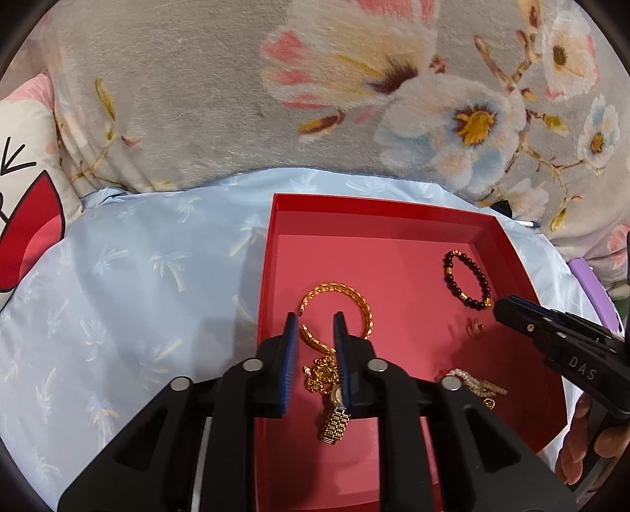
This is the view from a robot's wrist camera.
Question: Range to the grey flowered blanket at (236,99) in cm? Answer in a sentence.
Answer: Along the camera's viewing axis, the grey flowered blanket at (236,99) is 21.7 cm out.

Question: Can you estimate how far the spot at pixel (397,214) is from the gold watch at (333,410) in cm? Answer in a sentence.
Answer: Measured in 3D, the distance from the gold watch at (333,410) to the spot at pixel (397,214) is 17.4 cm.

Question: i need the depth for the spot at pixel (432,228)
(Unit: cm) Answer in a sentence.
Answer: The z-distance from the camera to the spot at pixel (432,228) is 23.1 cm.

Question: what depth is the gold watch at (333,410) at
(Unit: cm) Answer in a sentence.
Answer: Looking through the camera, the gold watch at (333,410) is about 13.0 cm away.

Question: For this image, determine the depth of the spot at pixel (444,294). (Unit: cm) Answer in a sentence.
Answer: The spot at pixel (444,294) appears at a camera distance of 20.5 cm.

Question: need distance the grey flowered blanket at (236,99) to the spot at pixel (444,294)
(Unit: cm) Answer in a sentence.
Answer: Between the grey flowered blanket at (236,99) and the spot at pixel (444,294), the distance is 29.7 cm.

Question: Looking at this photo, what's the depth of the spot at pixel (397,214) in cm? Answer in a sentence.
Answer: Along the camera's viewing axis, the spot at pixel (397,214) is 21.7 cm out.

